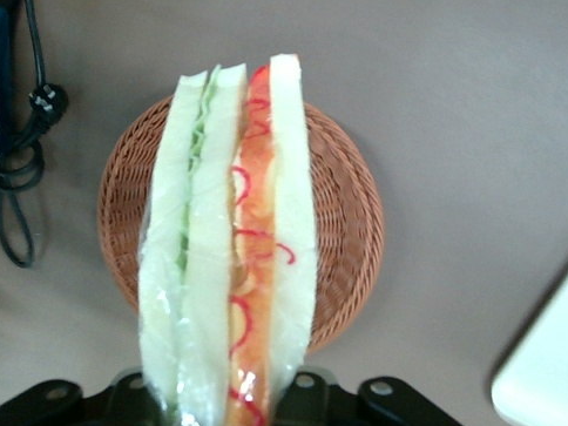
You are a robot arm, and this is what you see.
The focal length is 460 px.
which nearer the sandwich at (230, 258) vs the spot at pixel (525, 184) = sandwich at (230, 258)
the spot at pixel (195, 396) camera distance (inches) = 4
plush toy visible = Nope
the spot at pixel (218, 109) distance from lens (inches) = 6
